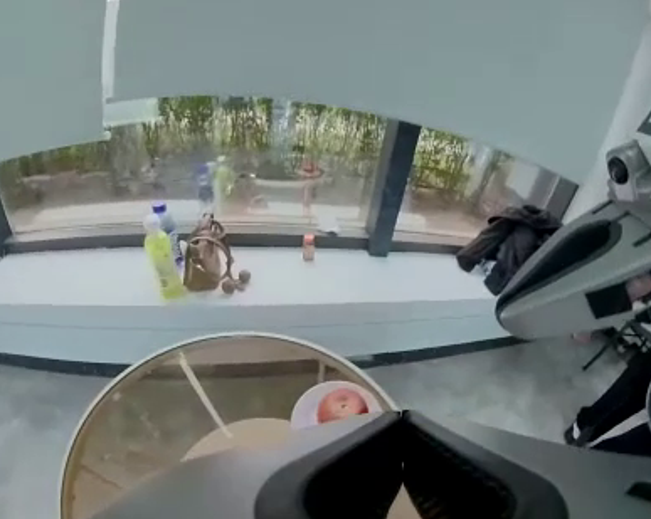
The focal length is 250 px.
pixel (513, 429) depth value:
0.77 m.
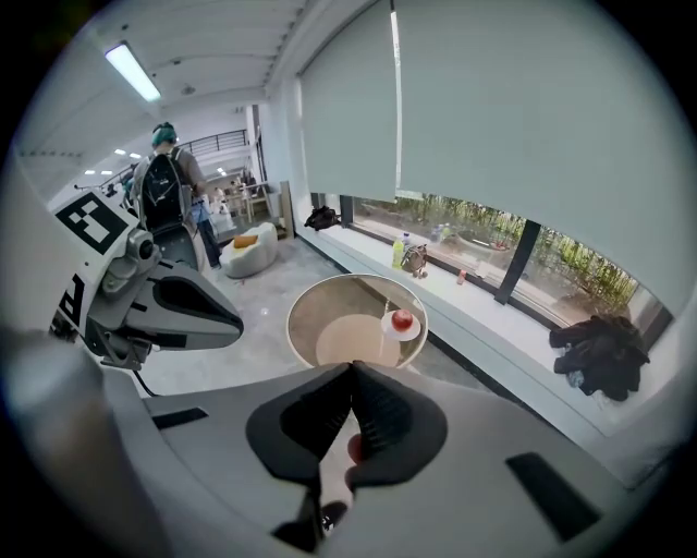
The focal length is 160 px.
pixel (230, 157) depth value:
5.42 m.
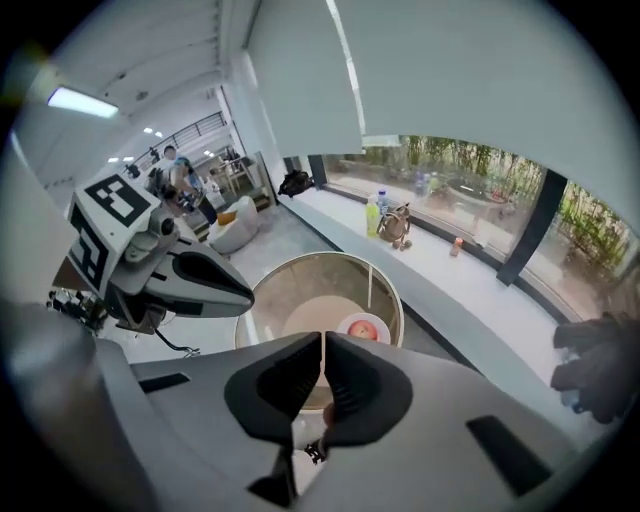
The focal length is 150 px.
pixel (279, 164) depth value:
2.27 m.
